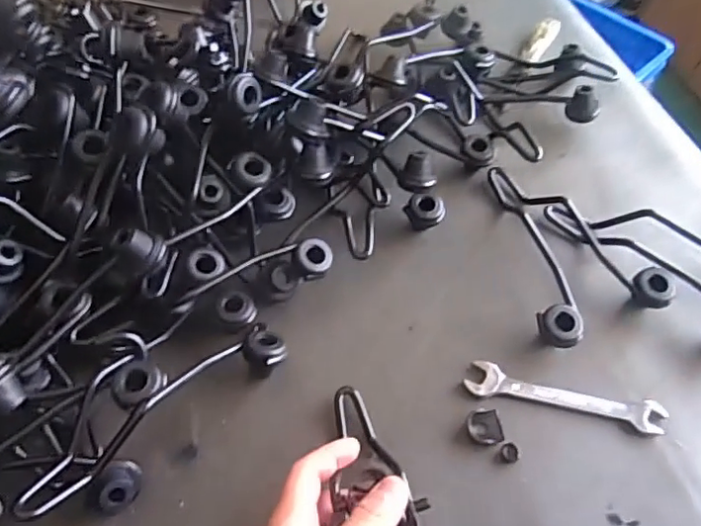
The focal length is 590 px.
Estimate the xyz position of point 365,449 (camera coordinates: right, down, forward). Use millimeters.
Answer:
(11, 134, 426)

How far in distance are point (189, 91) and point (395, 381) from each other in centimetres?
29.3

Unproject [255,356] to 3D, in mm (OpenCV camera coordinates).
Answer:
(-71, 70, 446)

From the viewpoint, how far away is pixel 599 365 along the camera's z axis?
1.499ft

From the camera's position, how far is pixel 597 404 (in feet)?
1.436

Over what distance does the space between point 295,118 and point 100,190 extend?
158 mm

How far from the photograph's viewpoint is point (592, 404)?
1.437 ft

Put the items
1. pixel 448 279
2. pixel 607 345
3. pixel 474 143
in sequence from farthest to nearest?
pixel 474 143
pixel 448 279
pixel 607 345

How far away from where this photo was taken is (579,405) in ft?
1.440

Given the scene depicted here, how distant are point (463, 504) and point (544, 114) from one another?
41.0 centimetres

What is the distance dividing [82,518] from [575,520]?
13.26 inches

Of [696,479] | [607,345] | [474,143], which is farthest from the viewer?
[474,143]

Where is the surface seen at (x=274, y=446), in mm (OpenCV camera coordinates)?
(-55, 134, 433)

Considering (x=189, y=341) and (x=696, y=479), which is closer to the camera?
(x=696, y=479)

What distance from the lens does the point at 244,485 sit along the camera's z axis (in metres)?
0.420

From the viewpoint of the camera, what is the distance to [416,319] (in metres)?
0.495

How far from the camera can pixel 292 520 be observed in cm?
33.3

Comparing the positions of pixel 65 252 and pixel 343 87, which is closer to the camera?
pixel 65 252

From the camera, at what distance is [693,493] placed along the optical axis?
0.399 metres

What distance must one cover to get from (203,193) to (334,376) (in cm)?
17.6

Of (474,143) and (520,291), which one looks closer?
(520,291)

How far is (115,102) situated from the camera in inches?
19.34

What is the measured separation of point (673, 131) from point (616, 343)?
0.283 m
